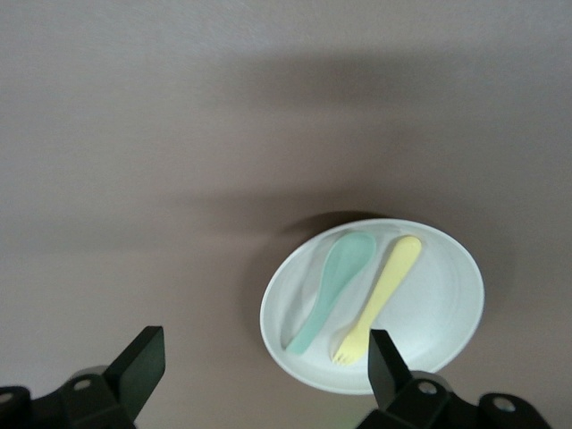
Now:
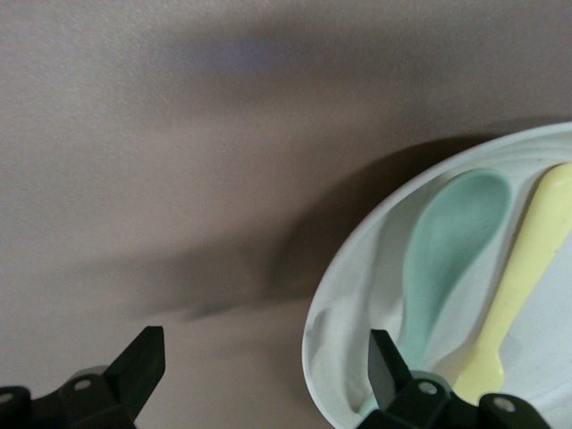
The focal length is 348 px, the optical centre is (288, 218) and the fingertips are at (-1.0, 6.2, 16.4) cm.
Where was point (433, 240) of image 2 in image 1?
[340, 259]
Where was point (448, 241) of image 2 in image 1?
[346, 262]
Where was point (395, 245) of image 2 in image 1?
[320, 258]
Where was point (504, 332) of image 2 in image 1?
[373, 318]
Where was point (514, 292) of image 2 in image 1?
[379, 297]
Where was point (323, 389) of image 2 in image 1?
[269, 331]
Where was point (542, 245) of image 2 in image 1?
[395, 274]
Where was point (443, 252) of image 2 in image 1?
[343, 267]
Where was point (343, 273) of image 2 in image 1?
[291, 267]
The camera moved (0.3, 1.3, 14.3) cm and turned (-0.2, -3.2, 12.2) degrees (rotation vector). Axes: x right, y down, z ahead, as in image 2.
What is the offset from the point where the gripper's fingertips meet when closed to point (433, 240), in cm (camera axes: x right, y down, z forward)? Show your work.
In image 1: (340, 259)
Lens distortion: small
Without the rotation = (340, 259) rotated by (0.2, 3.2, -12.2) degrees = (367, 244)
Disparity in x = 367 - 433 = -66 px
Pixels from centre = 367 - 288 = 79 px
Depth = (focal length · move right - pixels from centre · move ahead) / disparity = (348 · 0.3 - 79 · 14.3) / (-66) = (104.4 - 1129.7) / (-66) = -1025.3 / (-66) = 15.5 cm
Right of the camera = (x - centre x) · depth / focal length = (433 - 288) · 15.5 / 348 = 6.5 cm
Down from the camera = (y - centre y) · depth / focal length = (240 - 218) · 15.5 / 348 = 1.0 cm
From the fingertips = (right, down, depth) - fingertips = (6.5, 1.0, 15.5) - (-1.0, 6.2, 16.4) = (7.5, -5.2, -0.9) cm
Between the fingers? no
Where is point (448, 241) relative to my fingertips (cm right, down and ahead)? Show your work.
In image 1: (346, 262)
Lens distortion: small
Without the rotation = (346, 262) rotated by (0.2, 3.2, -12.2) degrees = (374, 246)
Disparity in x = 374 - 448 = -74 px
Pixels from centre = 374 - 288 = 86 px
Depth = (focal length · move right - pixels from centre · move ahead) / disparity = (348 · 0.3 - 86 · 14.3) / (-74) = (104.4 - 1229.8) / (-74) = -1125.4 / (-74) = 15.2 cm
Right of the camera = (x - centre x) · depth / focal length = (448 - 288) · 15.2 / 348 = 7.0 cm
Down from the camera = (y - centre y) · depth / focal length = (241 - 218) · 15.2 / 348 = 1.0 cm
From the fingertips = (right, down, depth) - fingertips = (7.0, 1.0, 15.2) - (-1.0, 6.2, 16.4) = (8.0, -5.2, -1.2) cm
Between the fingers? no
